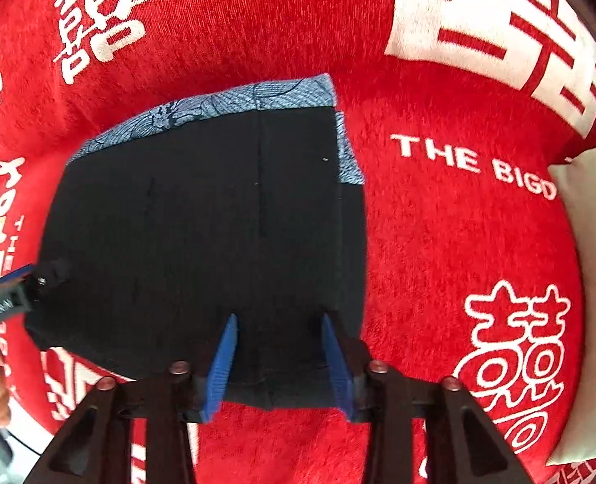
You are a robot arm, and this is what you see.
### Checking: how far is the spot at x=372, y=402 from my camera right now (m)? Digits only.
0.069

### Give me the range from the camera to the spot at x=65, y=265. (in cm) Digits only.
16.5

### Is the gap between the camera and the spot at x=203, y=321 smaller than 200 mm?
yes

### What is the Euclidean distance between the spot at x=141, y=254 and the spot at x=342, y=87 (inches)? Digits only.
9.9

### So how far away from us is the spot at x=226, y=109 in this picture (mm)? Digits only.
178

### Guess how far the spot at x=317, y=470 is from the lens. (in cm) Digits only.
14.3

